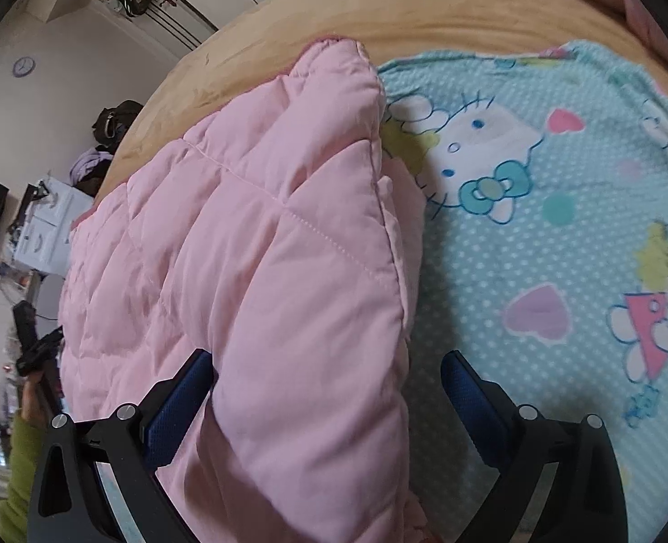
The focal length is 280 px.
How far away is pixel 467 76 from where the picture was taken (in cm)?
15.7

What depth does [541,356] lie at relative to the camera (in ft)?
0.322

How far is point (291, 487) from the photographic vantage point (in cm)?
6.6

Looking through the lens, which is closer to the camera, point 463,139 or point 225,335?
point 225,335

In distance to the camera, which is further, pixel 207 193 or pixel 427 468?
pixel 207 193

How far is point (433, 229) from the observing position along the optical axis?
0.143 m

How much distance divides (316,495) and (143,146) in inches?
30.57

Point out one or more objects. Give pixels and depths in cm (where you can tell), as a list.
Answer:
- blanket [535, 250]: 11.3 cm
- dark bag [113, 119]: 136.1 cm
- green sleeve [18, 477]

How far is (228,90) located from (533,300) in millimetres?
486

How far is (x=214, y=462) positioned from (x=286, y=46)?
51.1 cm

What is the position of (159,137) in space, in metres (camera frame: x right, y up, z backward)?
(-0.389, 0.303, -0.480)

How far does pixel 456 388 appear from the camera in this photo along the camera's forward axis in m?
0.091

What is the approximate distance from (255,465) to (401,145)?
0.191m

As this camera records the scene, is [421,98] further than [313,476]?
Yes

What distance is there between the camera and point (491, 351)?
4.37 inches

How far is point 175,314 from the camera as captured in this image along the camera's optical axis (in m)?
0.116

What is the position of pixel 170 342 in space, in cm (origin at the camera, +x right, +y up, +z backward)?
(-7.8, -3.4, -11.4)

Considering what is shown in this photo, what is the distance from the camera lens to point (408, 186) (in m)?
0.134
